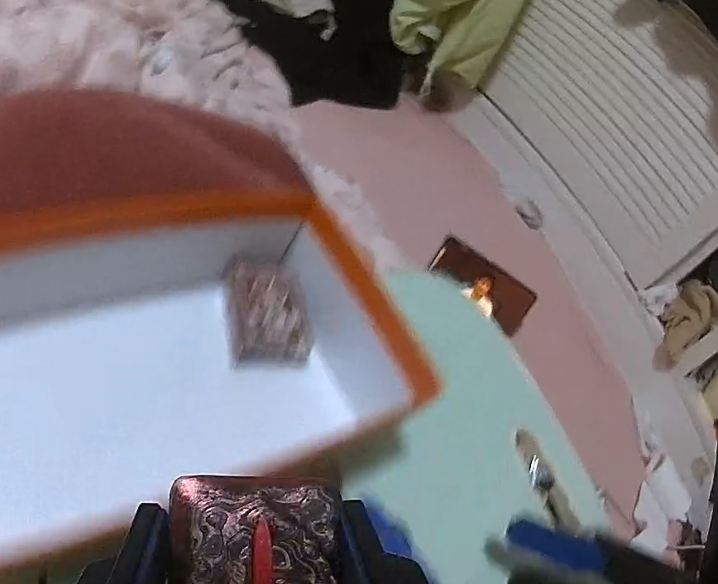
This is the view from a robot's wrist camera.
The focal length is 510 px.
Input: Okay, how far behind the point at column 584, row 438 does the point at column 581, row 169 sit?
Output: roughly 10.5 inches
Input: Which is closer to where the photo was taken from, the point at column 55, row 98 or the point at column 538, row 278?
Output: the point at column 55, row 98
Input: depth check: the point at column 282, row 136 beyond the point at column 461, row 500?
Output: yes
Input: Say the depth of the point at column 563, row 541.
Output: roughly 9.0 inches
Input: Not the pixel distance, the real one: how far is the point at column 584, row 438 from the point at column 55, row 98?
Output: roughly 28.3 inches
